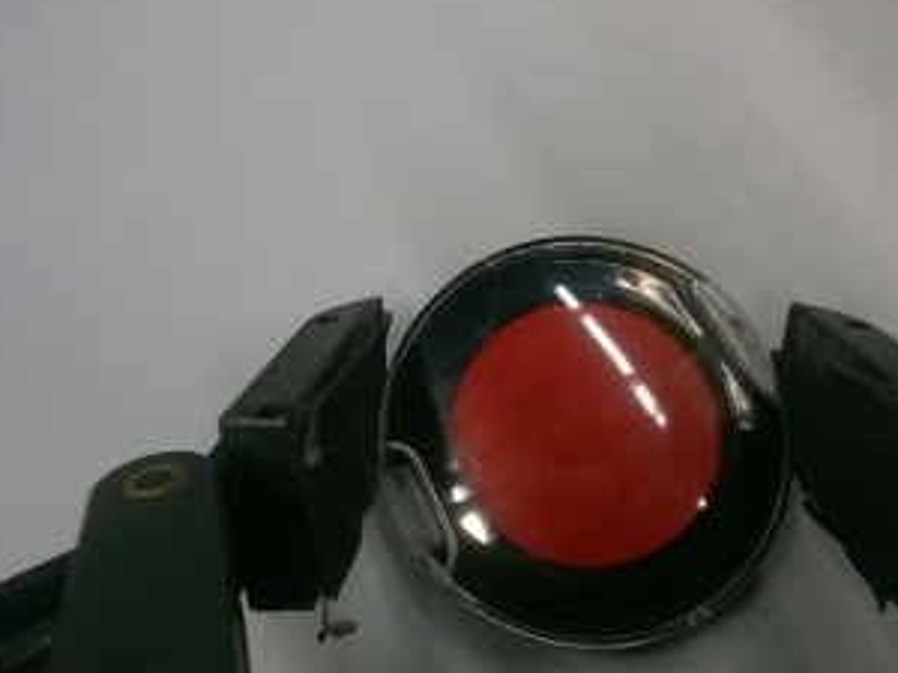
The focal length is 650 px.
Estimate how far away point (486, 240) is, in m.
0.119
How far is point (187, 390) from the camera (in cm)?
10.8
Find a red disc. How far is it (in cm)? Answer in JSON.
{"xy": [585, 399], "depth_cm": 8.6}
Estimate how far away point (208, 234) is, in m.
0.119
